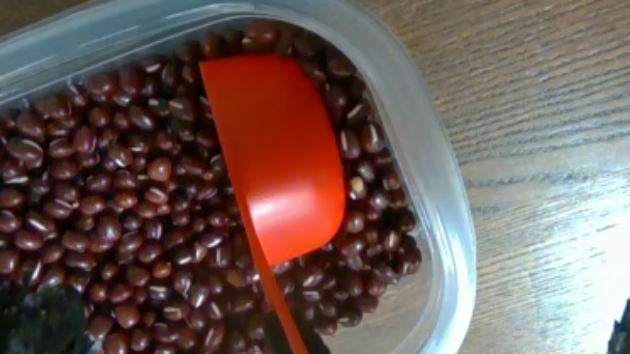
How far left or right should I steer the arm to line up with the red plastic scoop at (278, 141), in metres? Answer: 0.020m left.
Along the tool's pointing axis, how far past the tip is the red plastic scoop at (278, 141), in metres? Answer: 0.054m.
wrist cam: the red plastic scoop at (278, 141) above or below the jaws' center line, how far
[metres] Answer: 0.007m up.
